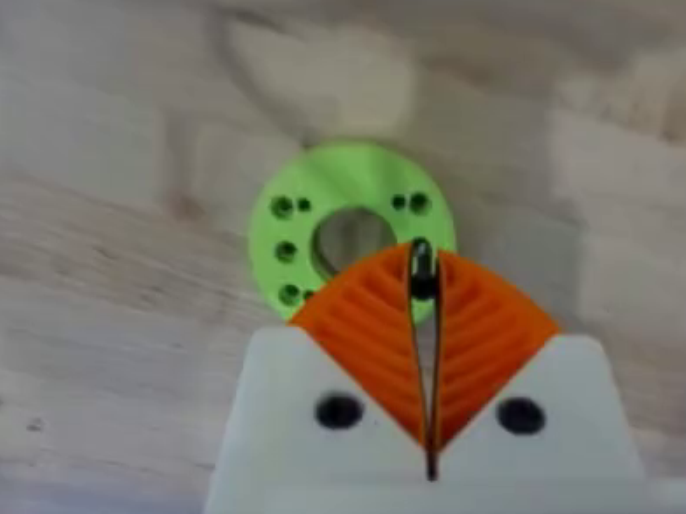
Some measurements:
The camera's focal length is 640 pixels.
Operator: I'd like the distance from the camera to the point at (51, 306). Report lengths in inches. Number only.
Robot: 13
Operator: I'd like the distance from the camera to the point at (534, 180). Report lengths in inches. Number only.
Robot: 12
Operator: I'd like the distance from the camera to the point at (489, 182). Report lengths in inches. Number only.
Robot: 12
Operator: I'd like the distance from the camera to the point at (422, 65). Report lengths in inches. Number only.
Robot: 12
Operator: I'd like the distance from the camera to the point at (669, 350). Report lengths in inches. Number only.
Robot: 13
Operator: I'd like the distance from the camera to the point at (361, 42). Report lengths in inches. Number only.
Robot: 11
